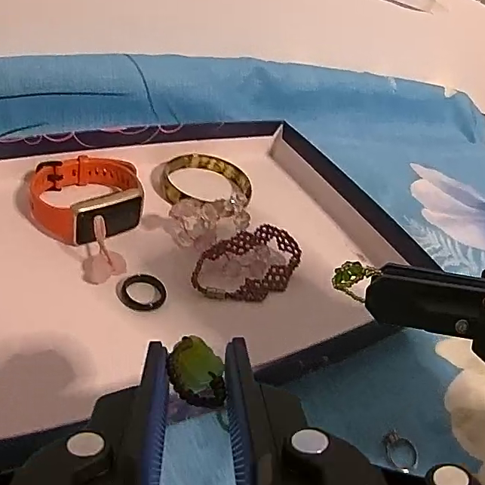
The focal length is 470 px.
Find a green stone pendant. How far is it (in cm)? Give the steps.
Pixel: (195, 363)
Edges: (192, 335), (200, 407)
Apparent size = sqrt((200 - 192)^2 + (407 - 335)^2) = 72 px
Physical size ≈ 2.0 cm
Distance from the camera = focal length * physical size / apparent size = 470 * 2.0 / 72 = 13.1 cm
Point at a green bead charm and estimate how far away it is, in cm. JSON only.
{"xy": [348, 273], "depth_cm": 17.4}
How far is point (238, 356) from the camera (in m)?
0.111
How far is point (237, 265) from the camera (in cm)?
25.5
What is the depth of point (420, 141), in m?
0.478
